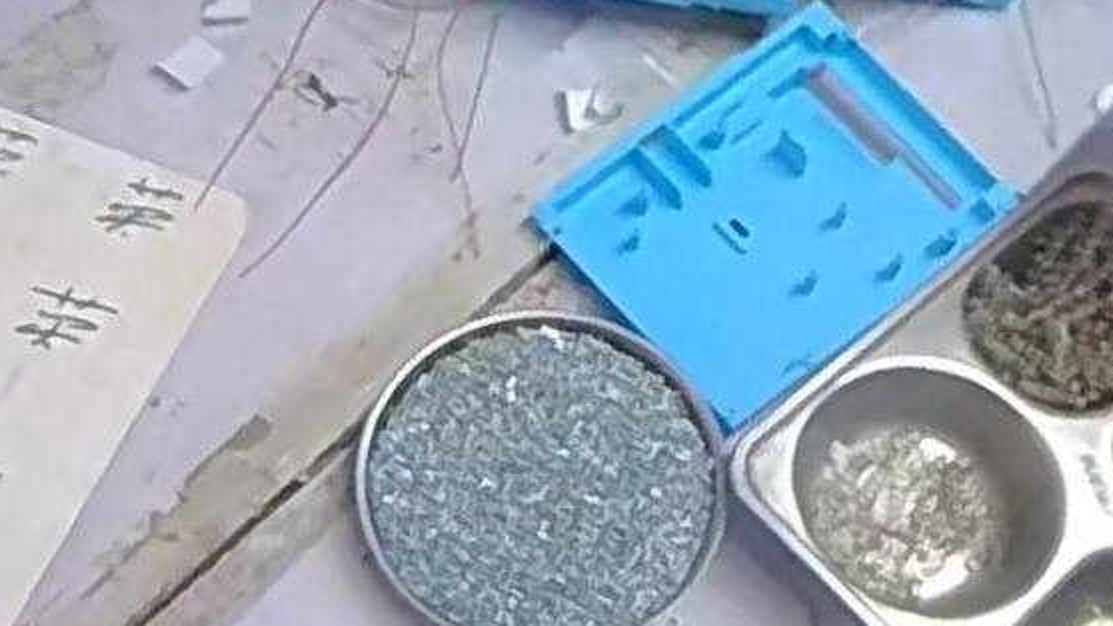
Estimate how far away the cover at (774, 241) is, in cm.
58.3
